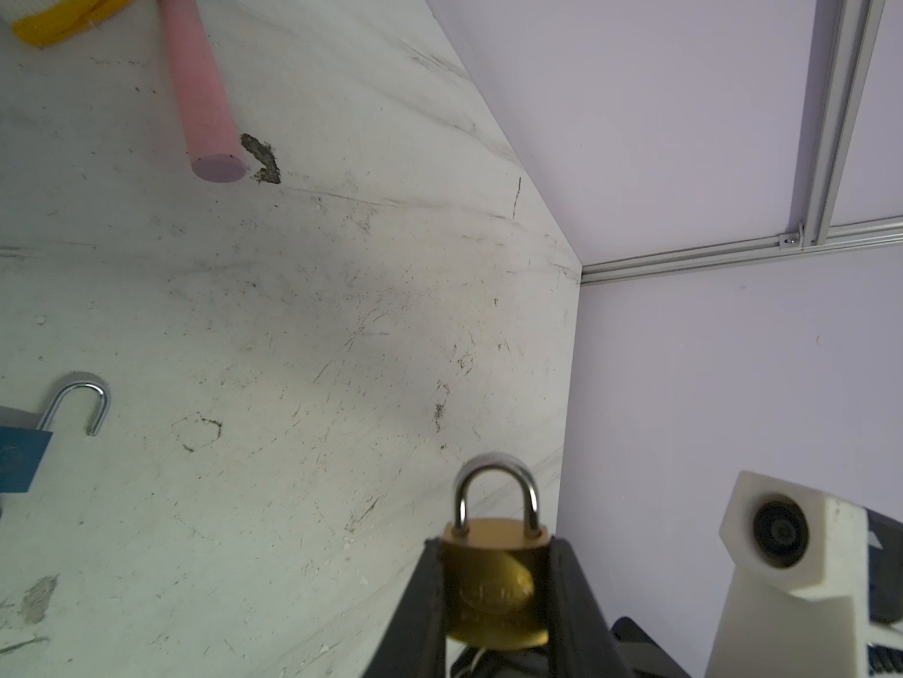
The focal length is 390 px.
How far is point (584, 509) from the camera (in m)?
0.702
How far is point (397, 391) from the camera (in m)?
0.361
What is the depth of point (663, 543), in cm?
62.7
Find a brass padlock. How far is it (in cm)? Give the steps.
Position in the image: (495, 549)
Endpoints: (442, 550), (547, 552)
Span in pixels = √((547 − 442)² + (552 − 550)²) = 105 px
Physical span ≈ 2.4 cm
Distance from the camera = focal length × physical span ÷ span in pixels = 390 × 2.4 ÷ 105 = 8.9 cm
